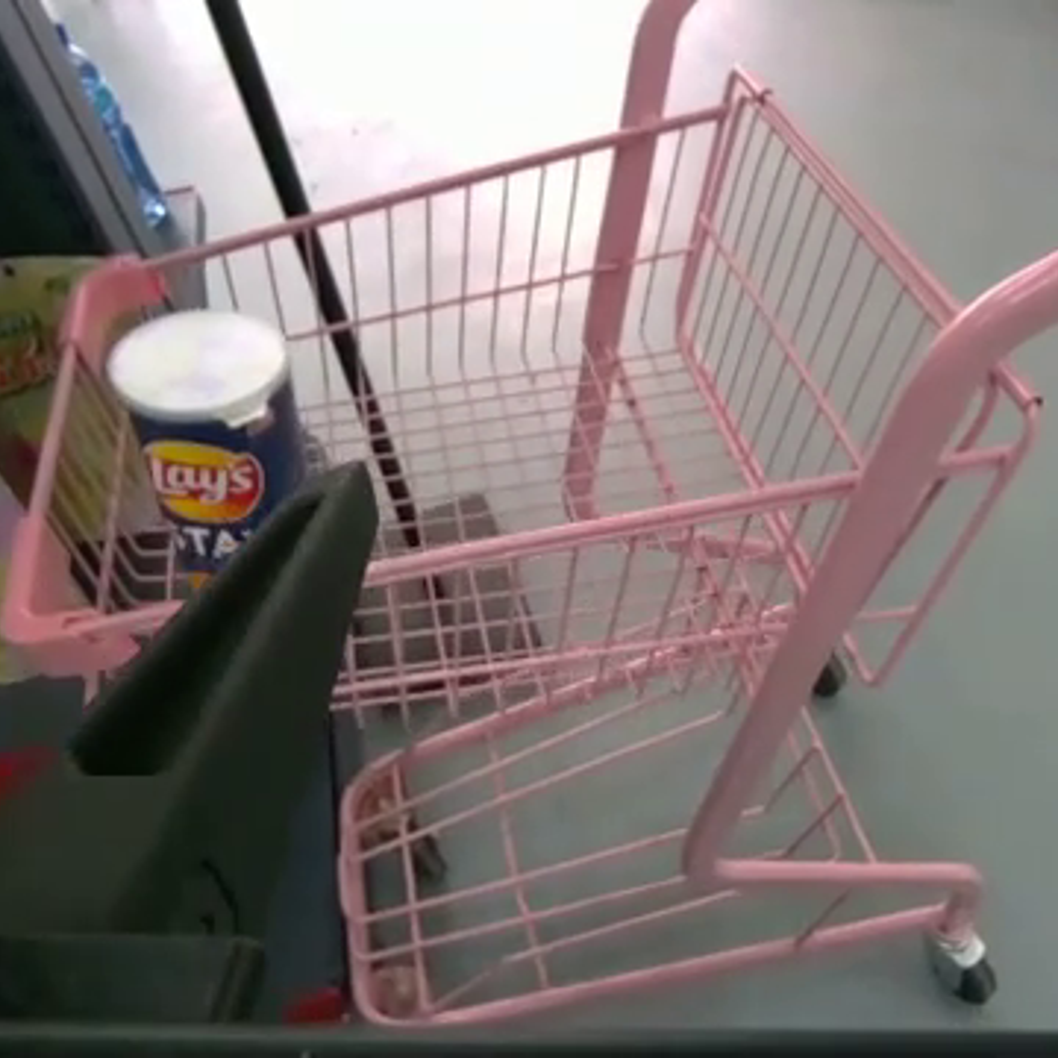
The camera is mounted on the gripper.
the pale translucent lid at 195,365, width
69 mm.
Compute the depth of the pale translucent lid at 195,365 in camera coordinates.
393 mm.
